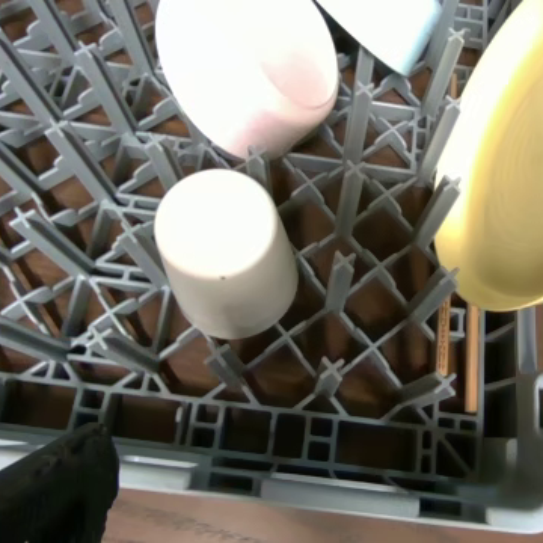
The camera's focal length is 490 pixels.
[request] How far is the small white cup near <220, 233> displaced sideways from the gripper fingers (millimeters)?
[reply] left 56 millimeters
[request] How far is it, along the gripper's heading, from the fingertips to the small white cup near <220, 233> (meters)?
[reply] 0.139 meters
